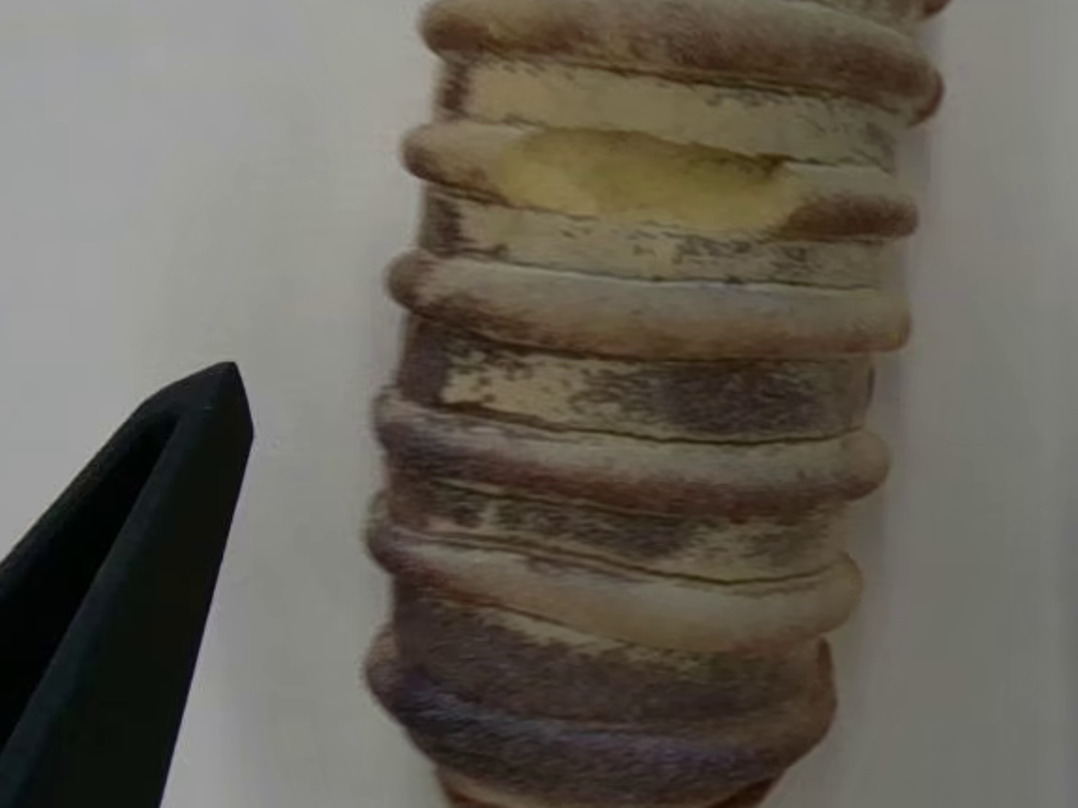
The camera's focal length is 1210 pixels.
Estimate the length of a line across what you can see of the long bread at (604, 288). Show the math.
Physical size: about 6.4 cm
Opposite edges: (399, 260), (907, 331)
Size in pixels = sqrt((907 - 399)^2 + (331 - 260)^2) = 513 px
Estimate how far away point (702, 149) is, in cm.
14.1
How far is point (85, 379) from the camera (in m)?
0.18
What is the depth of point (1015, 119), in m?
0.18
